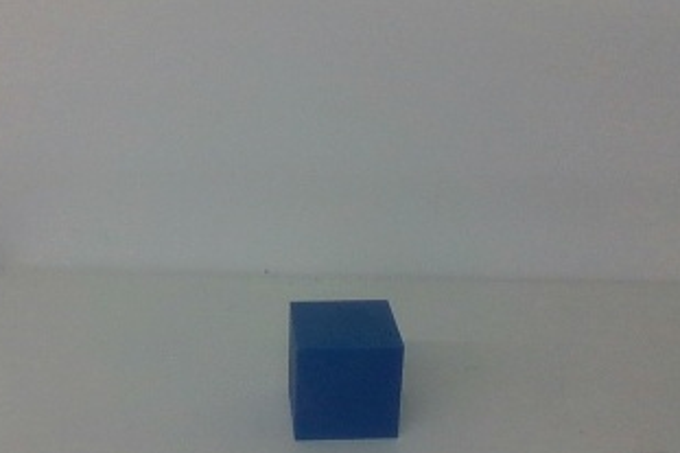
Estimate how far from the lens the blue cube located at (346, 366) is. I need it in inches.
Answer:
about 17.4 in
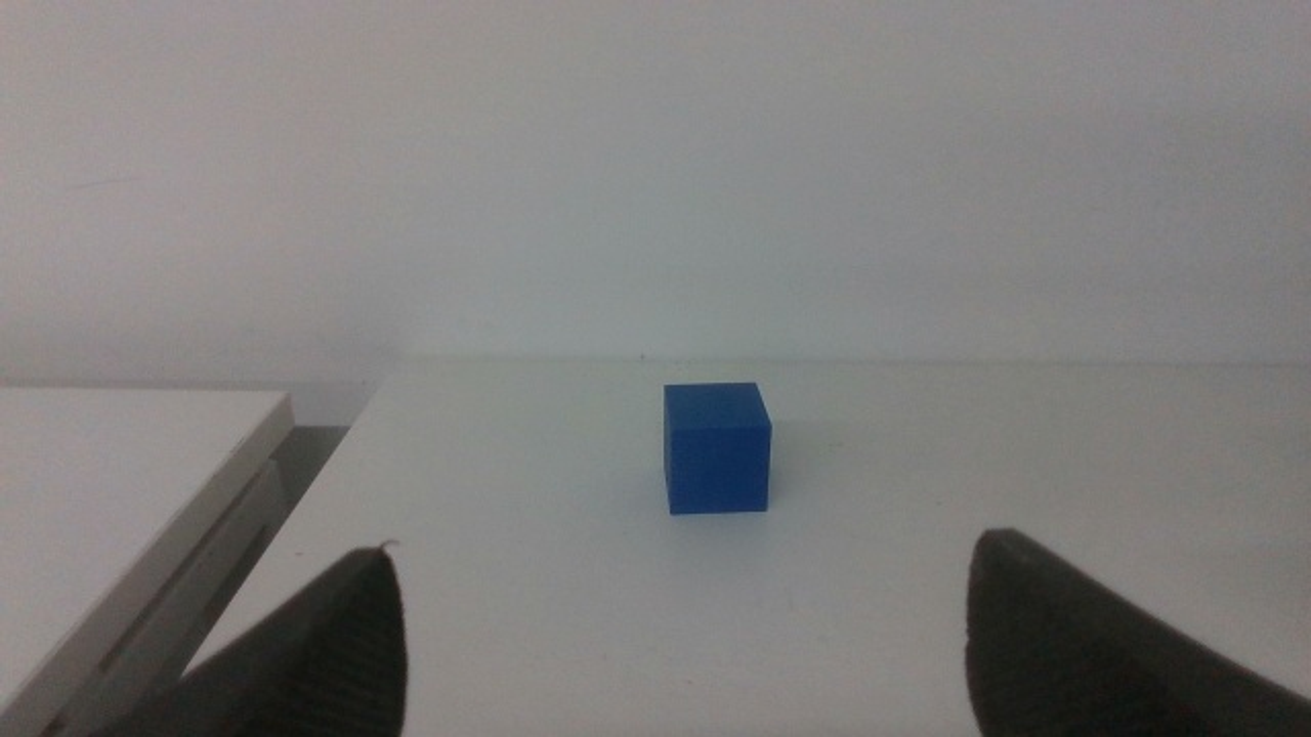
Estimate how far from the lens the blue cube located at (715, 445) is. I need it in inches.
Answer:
about 17.4 in
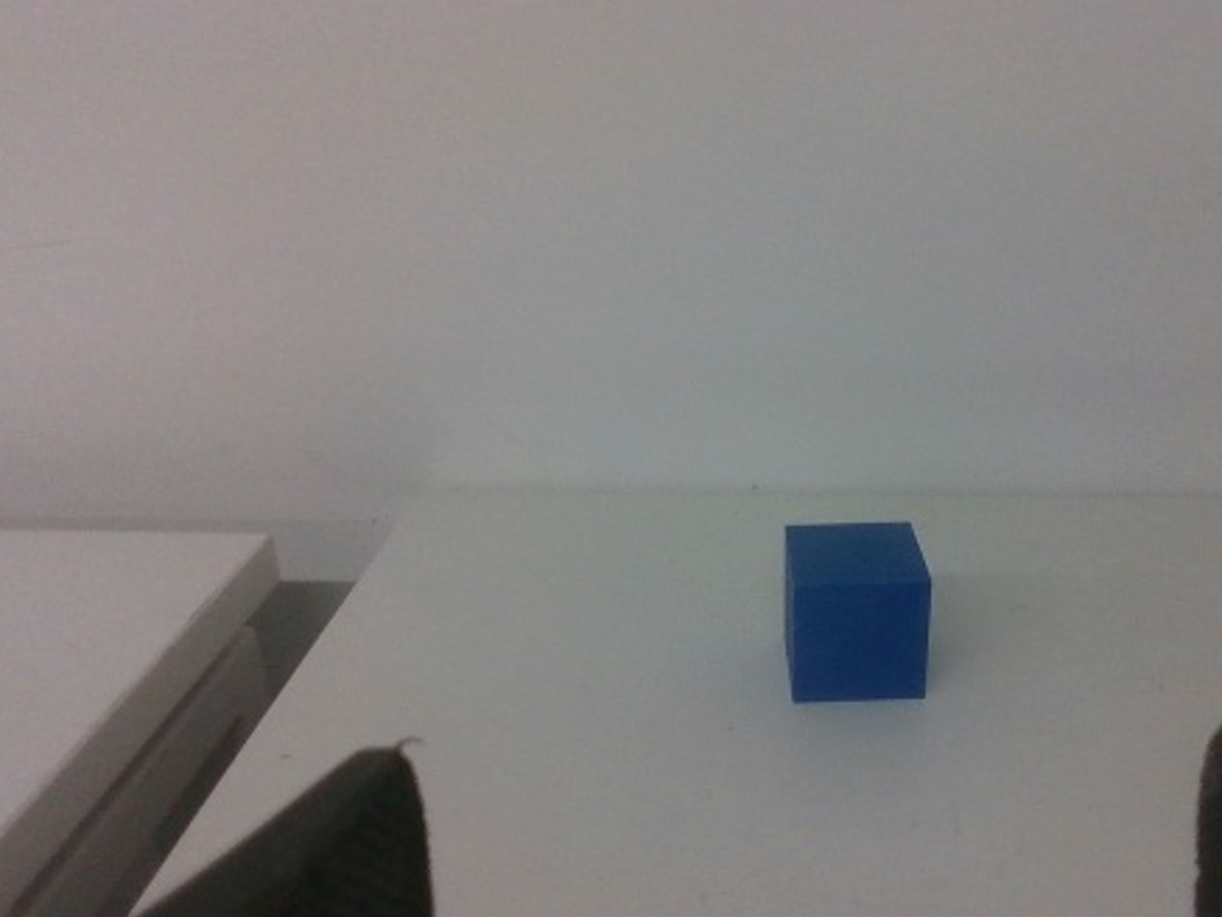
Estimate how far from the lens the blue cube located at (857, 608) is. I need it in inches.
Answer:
about 17.5 in
